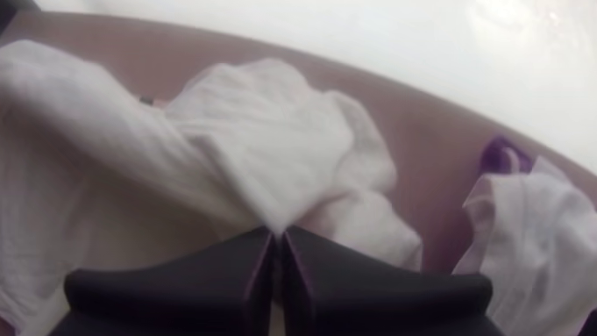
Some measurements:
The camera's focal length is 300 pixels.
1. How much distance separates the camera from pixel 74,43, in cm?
31.8 centimeters
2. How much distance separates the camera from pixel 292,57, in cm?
26.1 centimeters
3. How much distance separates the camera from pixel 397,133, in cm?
23.2 centimeters
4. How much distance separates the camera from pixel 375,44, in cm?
25.9 centimeters
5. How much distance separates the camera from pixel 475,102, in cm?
23.3 centimeters
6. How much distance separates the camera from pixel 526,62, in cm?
24.1 centimeters
